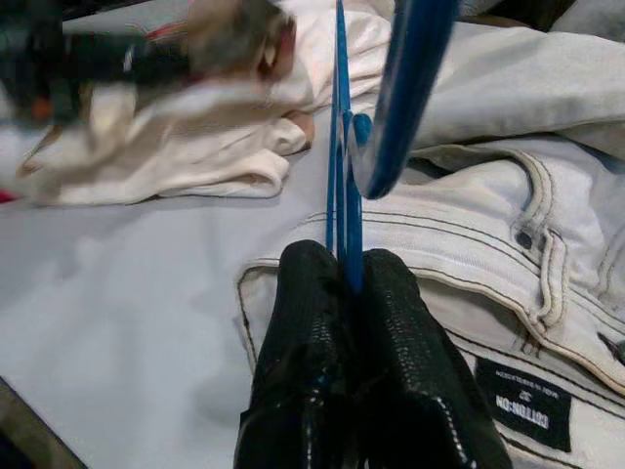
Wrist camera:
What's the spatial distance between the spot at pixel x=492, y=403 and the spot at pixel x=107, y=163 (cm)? approximately 26.1cm
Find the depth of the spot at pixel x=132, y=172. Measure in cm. approximately 27.7cm
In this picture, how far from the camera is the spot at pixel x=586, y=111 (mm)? approximately 191mm
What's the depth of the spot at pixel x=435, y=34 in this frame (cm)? approximately 4.0cm
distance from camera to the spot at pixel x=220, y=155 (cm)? approximately 28.8cm
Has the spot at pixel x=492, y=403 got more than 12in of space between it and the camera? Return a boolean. false
